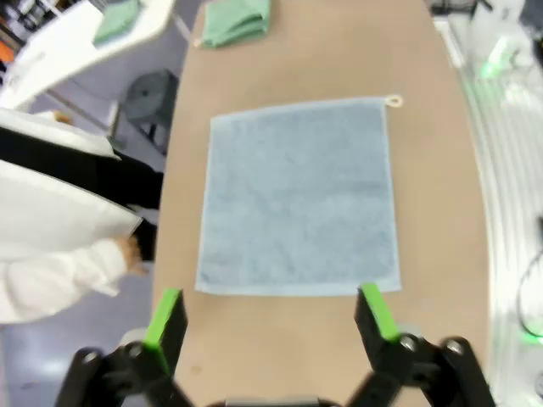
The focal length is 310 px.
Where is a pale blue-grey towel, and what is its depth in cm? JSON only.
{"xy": [299, 222], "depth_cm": 50.6}
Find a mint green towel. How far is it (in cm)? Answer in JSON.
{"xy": [232, 20], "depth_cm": 64.8}
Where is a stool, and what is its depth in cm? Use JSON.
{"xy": [149, 101], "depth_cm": 133.0}
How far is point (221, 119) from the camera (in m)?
0.60
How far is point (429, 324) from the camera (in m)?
0.41
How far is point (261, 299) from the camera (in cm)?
49.4
